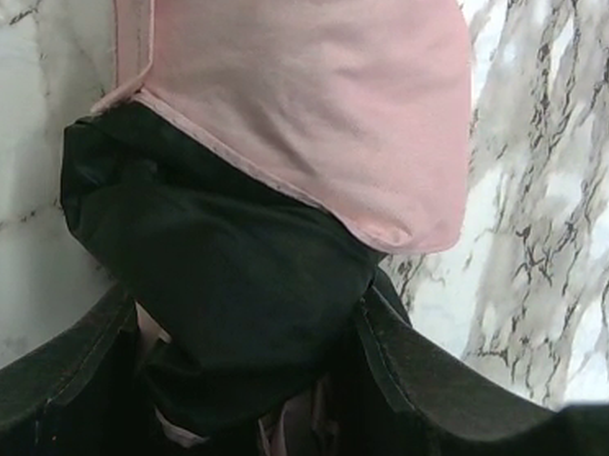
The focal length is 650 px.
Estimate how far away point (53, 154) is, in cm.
13.9
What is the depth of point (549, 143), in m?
0.192
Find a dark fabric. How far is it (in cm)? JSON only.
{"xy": [252, 280], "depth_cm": 10.0}
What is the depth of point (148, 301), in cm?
10.0
